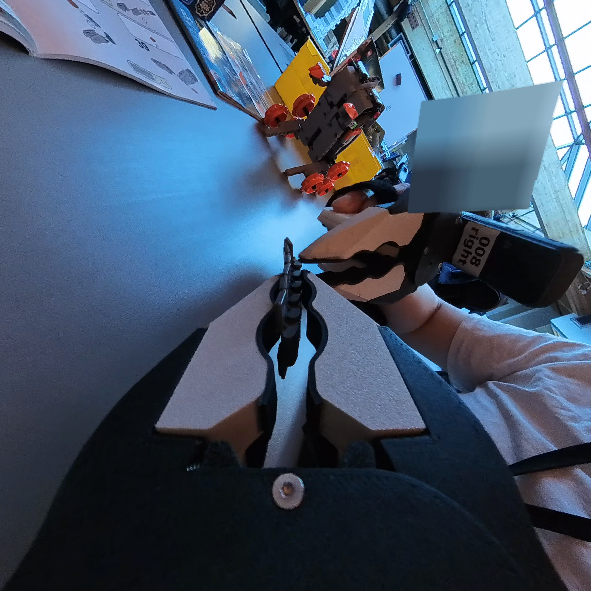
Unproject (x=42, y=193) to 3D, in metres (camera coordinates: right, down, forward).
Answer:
(-0.111, -0.045, 0.122)

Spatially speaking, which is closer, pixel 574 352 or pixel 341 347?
pixel 341 347

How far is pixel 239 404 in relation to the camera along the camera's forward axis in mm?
69

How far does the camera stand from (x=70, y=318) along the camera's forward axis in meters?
0.110

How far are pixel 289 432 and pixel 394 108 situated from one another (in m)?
4.220

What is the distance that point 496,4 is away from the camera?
439.4cm

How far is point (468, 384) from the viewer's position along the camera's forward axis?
15.77 inches

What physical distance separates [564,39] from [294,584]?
24.508 ft

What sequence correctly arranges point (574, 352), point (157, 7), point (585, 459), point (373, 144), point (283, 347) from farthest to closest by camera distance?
1. point (373, 144)
2. point (574, 352)
3. point (157, 7)
4. point (585, 459)
5. point (283, 347)

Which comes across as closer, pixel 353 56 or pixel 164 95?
pixel 164 95

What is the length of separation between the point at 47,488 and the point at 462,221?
29.2cm

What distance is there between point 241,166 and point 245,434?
0.292m

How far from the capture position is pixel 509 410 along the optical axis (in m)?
0.305

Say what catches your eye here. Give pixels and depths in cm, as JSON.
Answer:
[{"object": "grey table", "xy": [93, 238], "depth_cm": 13.2}, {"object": "yellow box", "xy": [298, 75], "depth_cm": 56.2}, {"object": "open instruction booklet", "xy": [104, 32], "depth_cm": 19.5}]

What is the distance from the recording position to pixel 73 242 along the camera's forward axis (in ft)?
0.406

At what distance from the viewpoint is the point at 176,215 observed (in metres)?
0.185

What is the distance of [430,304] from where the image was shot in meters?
0.431

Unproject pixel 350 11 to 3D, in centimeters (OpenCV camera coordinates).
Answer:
(83.3, -430.9, 424.2)
